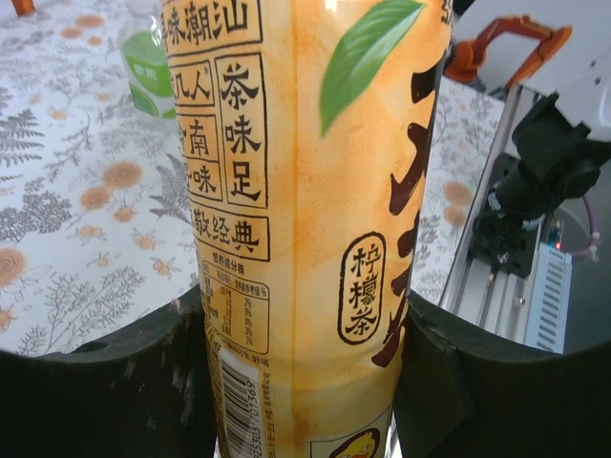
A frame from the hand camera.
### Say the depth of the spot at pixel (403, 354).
9.6cm

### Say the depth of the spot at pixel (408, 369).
9.3cm

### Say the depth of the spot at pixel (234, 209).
6.8cm

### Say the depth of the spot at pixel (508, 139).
56.7cm

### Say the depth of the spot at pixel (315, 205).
6.4cm

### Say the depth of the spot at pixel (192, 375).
9.0cm

